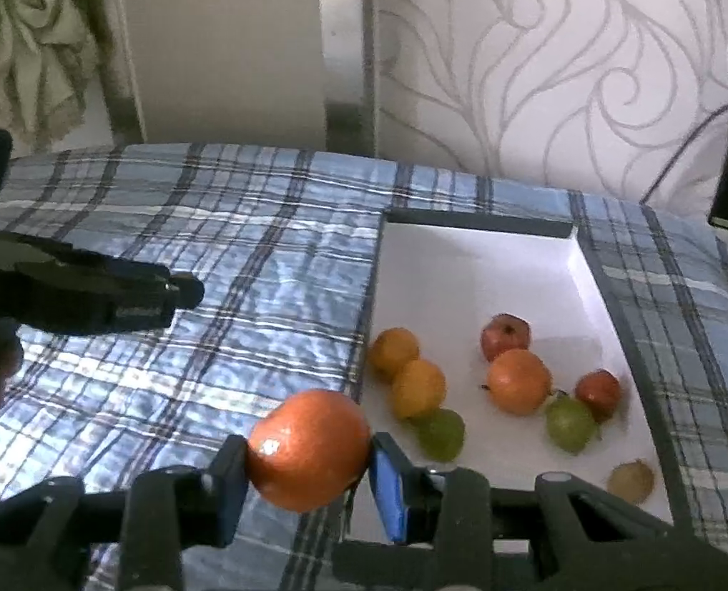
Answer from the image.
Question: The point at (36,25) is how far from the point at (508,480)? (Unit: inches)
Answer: Just about 28.7 in.

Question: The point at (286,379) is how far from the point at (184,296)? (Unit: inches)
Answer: Just about 5.0 in.

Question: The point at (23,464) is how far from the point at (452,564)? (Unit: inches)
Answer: Just about 11.9 in.

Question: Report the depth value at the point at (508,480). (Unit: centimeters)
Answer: 27.6 cm from the camera.

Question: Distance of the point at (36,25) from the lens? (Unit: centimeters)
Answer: Roughly 53.4 cm.

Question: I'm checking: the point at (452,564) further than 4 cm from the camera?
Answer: Yes

